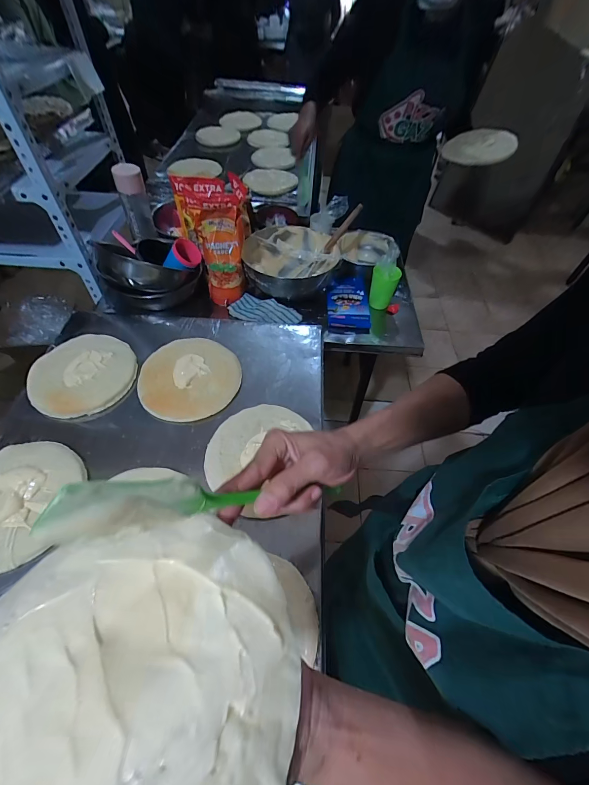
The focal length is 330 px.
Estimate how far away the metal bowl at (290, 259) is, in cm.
95.2
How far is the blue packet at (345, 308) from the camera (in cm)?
95.0
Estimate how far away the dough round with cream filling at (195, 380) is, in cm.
67.6
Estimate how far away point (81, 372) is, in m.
0.66
